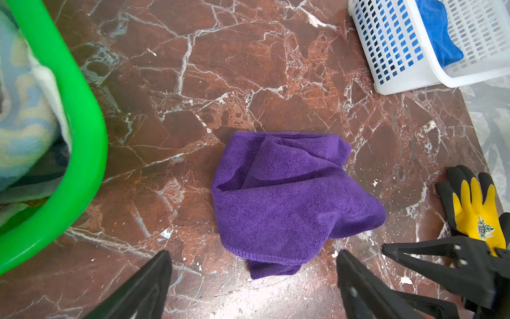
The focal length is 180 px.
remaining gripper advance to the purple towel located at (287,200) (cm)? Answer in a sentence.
The axial distance from the jaws to the purple towel located at (287,200) is 9.2 cm.

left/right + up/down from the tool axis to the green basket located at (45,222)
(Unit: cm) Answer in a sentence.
The lateral and vertical move bringing the gripper in line with the green basket located at (45,222) is 10.9 cm left and 1.7 cm up.

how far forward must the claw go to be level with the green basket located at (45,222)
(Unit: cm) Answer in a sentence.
The approach-axis offset between the TCP and the green basket located at (45,222) is 1.0 cm.

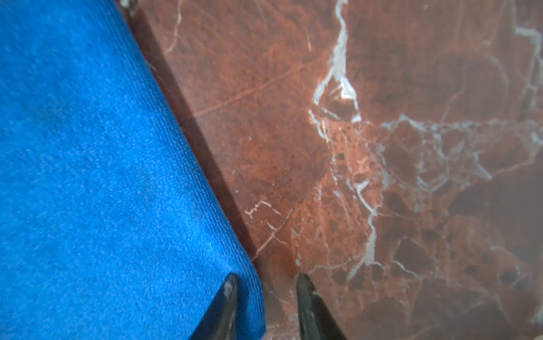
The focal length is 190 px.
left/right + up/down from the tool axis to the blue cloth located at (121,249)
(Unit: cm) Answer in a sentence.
The lateral and vertical move bringing the gripper in line with the blue cloth located at (121,249) is 6.4 cm left and 1.8 cm up.

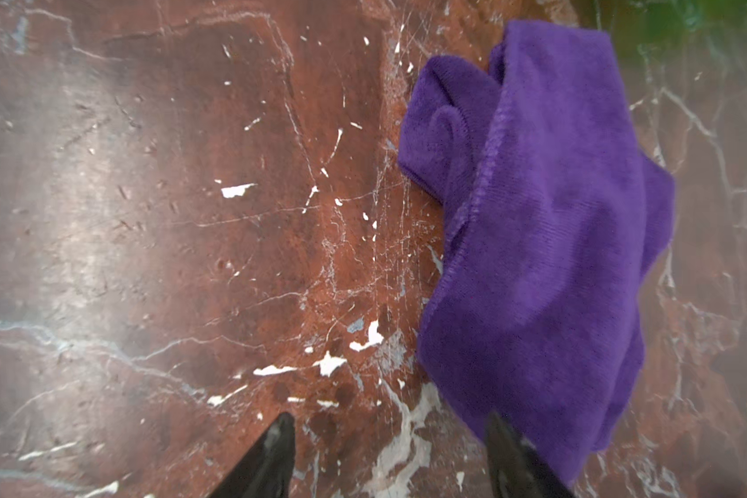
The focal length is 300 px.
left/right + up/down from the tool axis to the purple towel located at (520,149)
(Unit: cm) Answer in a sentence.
The lateral and vertical move bringing the gripper in line with the purple towel located at (520,149) is 5.5 cm right and 6.8 cm up.

